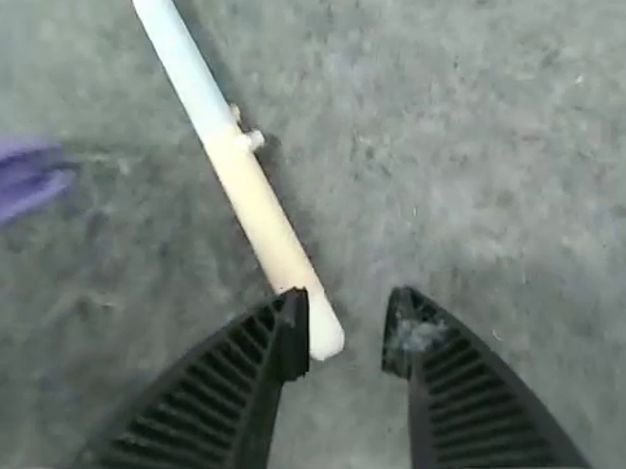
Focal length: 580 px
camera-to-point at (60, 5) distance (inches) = 8.2
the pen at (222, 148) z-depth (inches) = 6.8
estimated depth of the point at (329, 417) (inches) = 6.3
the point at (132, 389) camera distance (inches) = 6.7
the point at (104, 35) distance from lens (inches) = 8.0
